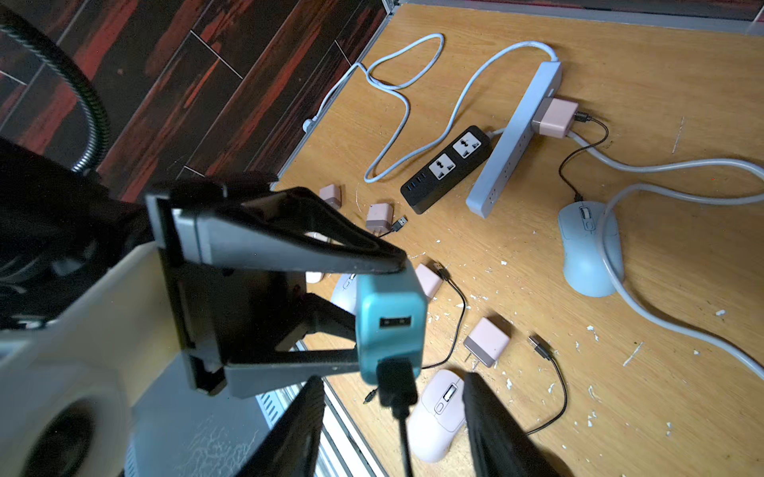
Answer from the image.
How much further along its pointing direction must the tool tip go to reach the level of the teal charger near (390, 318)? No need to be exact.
16 millimeters

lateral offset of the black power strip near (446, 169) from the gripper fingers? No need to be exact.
Right by 89 millimeters

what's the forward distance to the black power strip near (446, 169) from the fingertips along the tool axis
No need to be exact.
371 millimeters

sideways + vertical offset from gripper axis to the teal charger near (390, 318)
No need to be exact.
Left by 4 millimeters / up by 16 millimeters

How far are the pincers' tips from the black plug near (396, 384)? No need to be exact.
3 millimeters

